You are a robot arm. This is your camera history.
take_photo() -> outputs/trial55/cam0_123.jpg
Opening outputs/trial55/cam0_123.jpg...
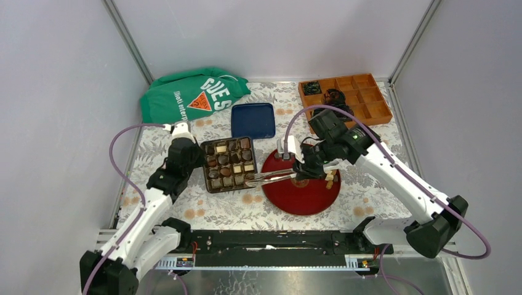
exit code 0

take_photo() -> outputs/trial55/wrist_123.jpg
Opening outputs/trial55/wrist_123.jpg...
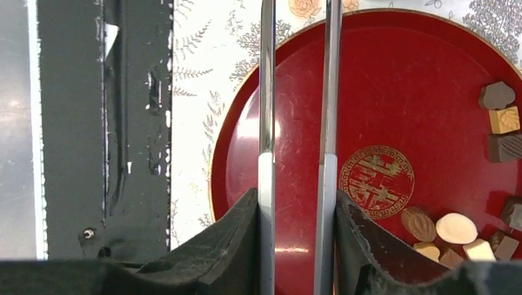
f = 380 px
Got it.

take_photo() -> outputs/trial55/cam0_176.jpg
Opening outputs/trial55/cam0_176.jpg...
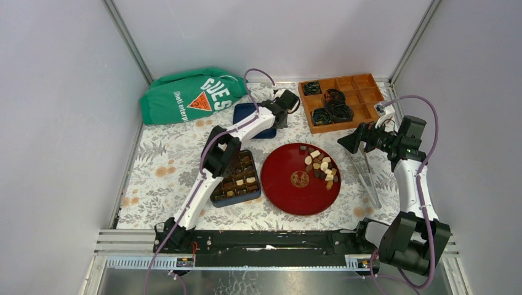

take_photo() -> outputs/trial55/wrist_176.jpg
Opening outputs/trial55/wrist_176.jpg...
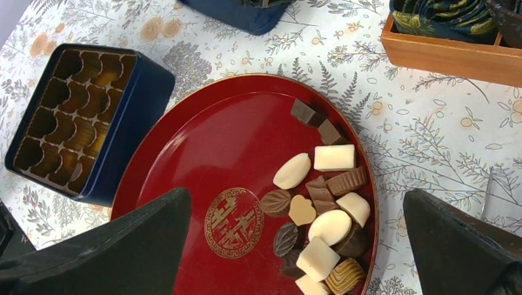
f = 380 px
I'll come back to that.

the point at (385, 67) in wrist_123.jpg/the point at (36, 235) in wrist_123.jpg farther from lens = point at (36, 235) in wrist_123.jpg
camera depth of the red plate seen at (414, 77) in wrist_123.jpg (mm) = 326
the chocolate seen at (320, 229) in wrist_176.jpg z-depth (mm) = 314
